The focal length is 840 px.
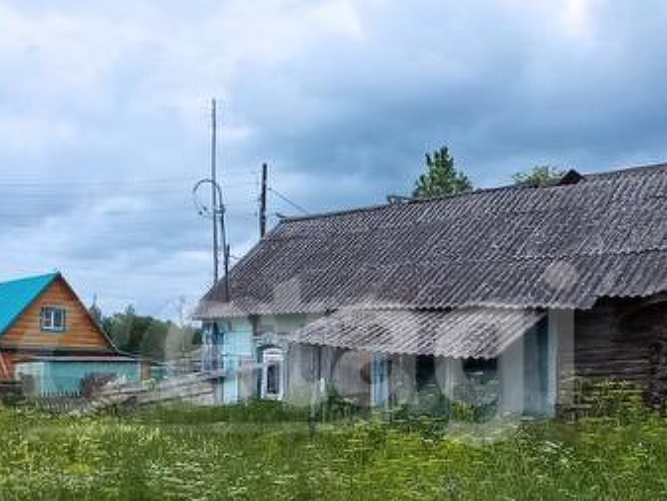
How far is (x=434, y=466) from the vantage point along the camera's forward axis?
16.4 feet

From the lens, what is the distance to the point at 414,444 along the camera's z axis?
20.5 feet

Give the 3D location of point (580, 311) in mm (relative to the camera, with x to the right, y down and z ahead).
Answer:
(4655, 1193, 15542)

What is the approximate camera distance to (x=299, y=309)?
810 inches

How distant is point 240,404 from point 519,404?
6.55 meters

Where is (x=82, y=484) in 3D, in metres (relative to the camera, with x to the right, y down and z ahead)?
(-1.38, 1.31, 4.61)

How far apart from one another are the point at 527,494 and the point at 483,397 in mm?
10970

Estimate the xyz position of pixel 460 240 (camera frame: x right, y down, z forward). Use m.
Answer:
(3.01, -0.16, 19.85)

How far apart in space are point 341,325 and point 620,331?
588 cm

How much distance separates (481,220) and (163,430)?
12.0 meters

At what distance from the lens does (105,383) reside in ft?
84.7

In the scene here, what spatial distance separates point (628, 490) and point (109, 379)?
25.2 metres

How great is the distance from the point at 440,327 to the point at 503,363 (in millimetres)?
1379

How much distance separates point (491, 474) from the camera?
5264mm

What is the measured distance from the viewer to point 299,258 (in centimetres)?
2304

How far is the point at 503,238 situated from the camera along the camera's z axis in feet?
62.2

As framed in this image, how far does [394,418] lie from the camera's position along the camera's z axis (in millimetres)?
12678

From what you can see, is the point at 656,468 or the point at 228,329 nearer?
the point at 656,468

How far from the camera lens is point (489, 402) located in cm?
1523
